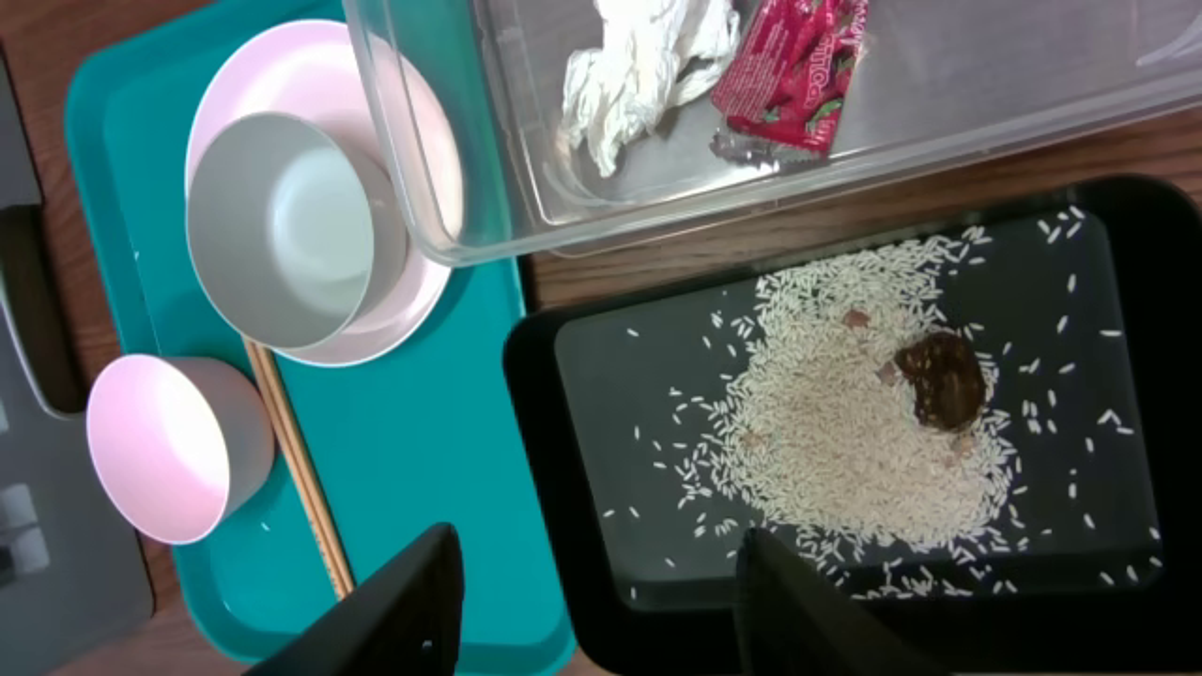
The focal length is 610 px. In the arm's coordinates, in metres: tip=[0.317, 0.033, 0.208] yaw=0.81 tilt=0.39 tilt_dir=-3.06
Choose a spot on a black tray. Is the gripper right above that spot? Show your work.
Black tray: pixel (1054, 628)
Going straight down, the gripper lands at: (726, 336)
Offset right in the picture ≈ 0.148 m
Offset up in the picture ≈ -0.120 m
Picture right, in the arm's axes = (cos(yaw), sin(yaw)) = (cos(0.81), sin(0.81)) = (0.689, 0.724)
Picture up, in the arm's axes = (-sin(yaw), cos(yaw)) = (-0.724, 0.689)
Move = offset right × picture right + offset up × picture up = 0.148 × (0.689, 0.724) + (-0.120) × (-0.724, 0.689) = (0.189, 0.024) m
Goal = tip + move = (0.317, 0.033) + (0.189, 0.024) = (0.506, 0.057) m
Distance to move = √(0.189² + 0.024²) = 0.191 m
Lined up (within 0.02 m)? 0.191 ≥ 0.02, so no
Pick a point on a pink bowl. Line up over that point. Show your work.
Pink bowl: pixel (181, 447)
Going straight down, the gripper lands at: (726, 336)
Offset right in the picture ≈ -0.360 m
Offset up in the picture ≈ -0.098 m
Picture right, in the arm's axes = (cos(yaw), sin(yaw)) = (cos(0.81), sin(0.81)) = (0.689, 0.724)
Picture up, in the arm's axes = (-sin(yaw), cos(yaw)) = (-0.724, 0.689)
Move = offset right × picture right + offset up × picture up = -0.360 × (0.689, 0.724) + (-0.098) × (-0.724, 0.689) = (-0.177, -0.328) m
Goal = tip + move = (0.317, 0.033) + (-0.177, -0.328) = (0.140, -0.295) m
Distance to move = √((-0.177)² + (-0.328)²) = 0.373 m
Lined up already (within 0.02 m)? 0.373 ≥ 0.02, so no
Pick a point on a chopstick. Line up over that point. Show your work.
Chopstick: pixel (273, 391)
Going straight down, the gripper lands at: (726, 336)
Offset right in the picture ≈ -0.280 m
Offset up in the picture ≈ -0.053 m
Picture right, in the arm's axes = (cos(yaw), sin(yaw)) = (cos(0.81), sin(0.81)) = (0.689, 0.724)
Picture up, in the arm's axes = (-sin(yaw), cos(yaw)) = (-0.724, 0.689)
Move = offset right × picture right + offset up × picture up = -0.280 × (0.689, 0.724) + (-0.053) × (-0.724, 0.689) = (-0.155, -0.239) m
Goal = tip + move = (0.317, 0.033) + (-0.155, -0.239) = (0.162, -0.206) m
Distance to move = √((-0.155)² + (-0.239)²) = 0.285 m
Lined up already (within 0.02 m)? 0.285 ≥ 0.02, so no
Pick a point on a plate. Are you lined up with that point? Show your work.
Plate: pixel (290, 74)
Going straight down, the gripper lands at: (726, 336)
Offset right in the picture ≈ -0.244 m
Offset up in the picture ≈ 0.135 m
Picture right, in the arm's axes = (cos(yaw), sin(yaw)) = (cos(0.81), sin(0.81)) = (0.689, 0.724)
Picture up, in the arm's axes = (-sin(yaw), cos(yaw)) = (-0.724, 0.689)
Move = offset right × picture right + offset up × picture up = -0.244 × (0.689, 0.724) + 0.135 × (-0.724, 0.689) = (-0.266, -0.084) m
Goal = tip + move = (0.317, 0.033) + (-0.266, -0.084) = (0.051, -0.051) m
Distance to move = √((-0.266)² + (-0.084)²) = 0.279 m
Lined up (within 0.02 m)? 0.279 ≥ 0.02, so no
